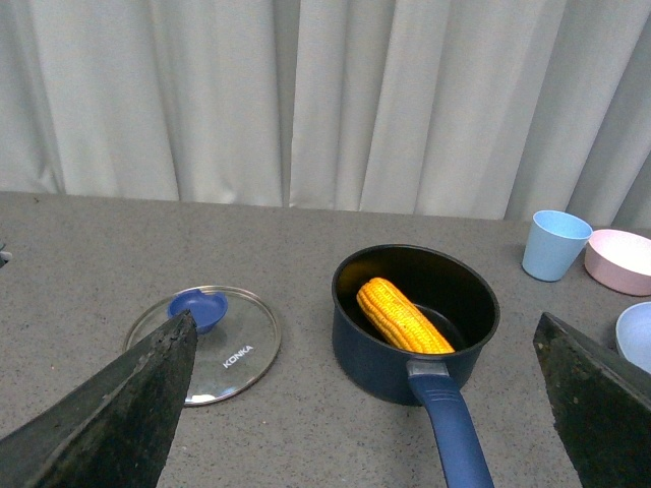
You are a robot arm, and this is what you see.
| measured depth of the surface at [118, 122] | 647 mm. |
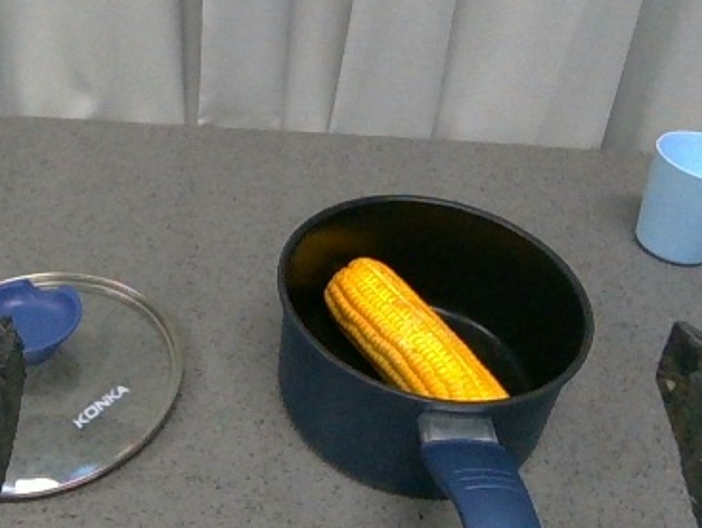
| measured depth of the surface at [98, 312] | 493 mm. |
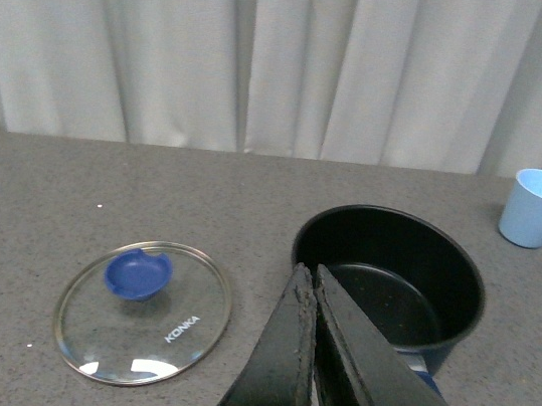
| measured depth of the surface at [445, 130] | 629 mm. |
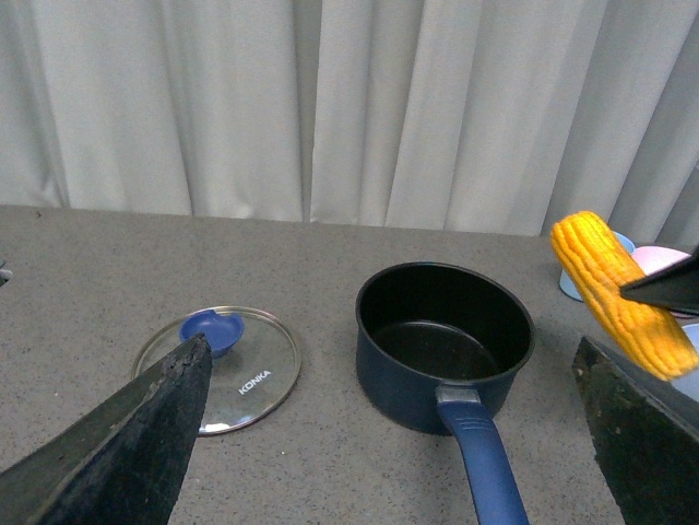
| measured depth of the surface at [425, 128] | 624 mm. |
